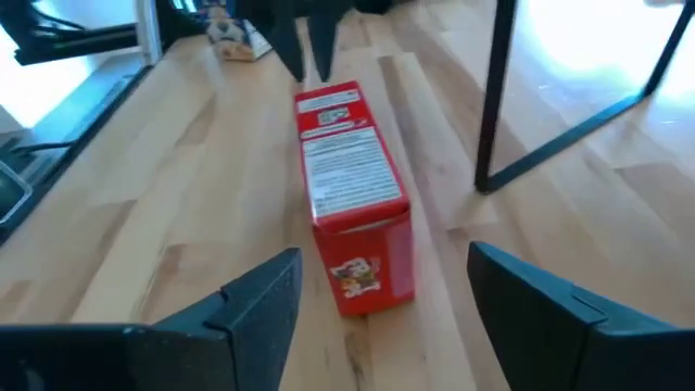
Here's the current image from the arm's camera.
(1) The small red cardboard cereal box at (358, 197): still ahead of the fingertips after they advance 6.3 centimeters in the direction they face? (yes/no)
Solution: no
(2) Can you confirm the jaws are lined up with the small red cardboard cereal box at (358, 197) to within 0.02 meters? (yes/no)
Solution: yes
